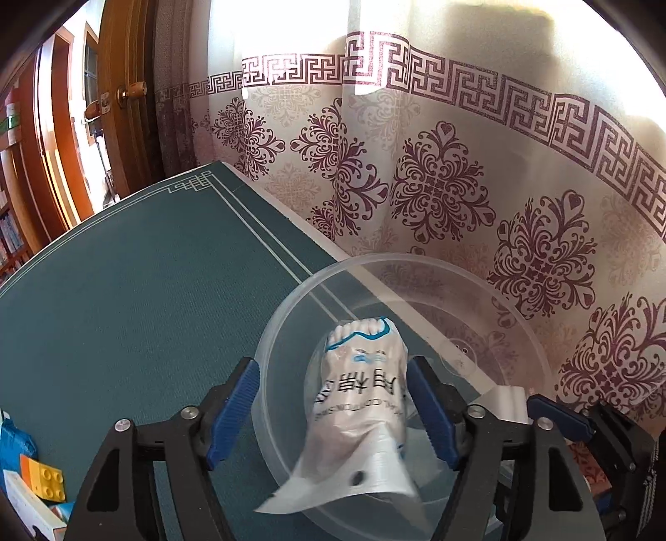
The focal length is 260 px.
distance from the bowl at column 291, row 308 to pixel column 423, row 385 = 4.2 inches
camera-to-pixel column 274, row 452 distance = 4.3 inches
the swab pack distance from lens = 3.9 inches
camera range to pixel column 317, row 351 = 7.5 inches
